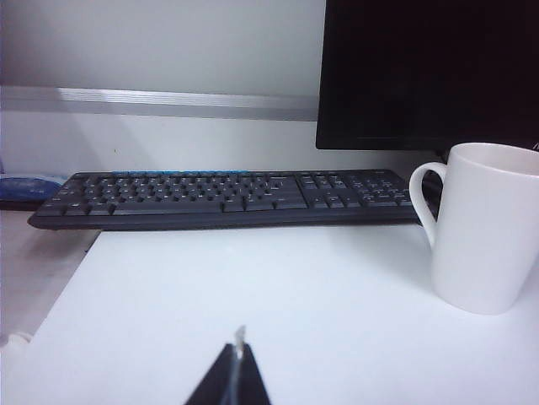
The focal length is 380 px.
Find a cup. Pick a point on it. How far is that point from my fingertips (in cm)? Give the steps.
Where the fingertips would meet: at (239, 357), depth ≈ 9.5 cm
Cup: at (483, 238), depth ≈ 28.6 cm
Ahead = object depth - fingertip depth = 28.6 - 9.5 = 19.1 cm
Right of the fingertips ≈ 16.3 cm
Down from the fingertips ≈ -1.2 cm
Total distance = √(ahead² + right² + down²) = √(19.1² + 16.3² + (-1.2)²) = 25.1 cm
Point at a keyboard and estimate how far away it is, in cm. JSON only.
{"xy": [114, 200], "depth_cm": 41.4}
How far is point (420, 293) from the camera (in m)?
0.33
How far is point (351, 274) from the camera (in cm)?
35.2
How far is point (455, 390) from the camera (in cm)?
24.4
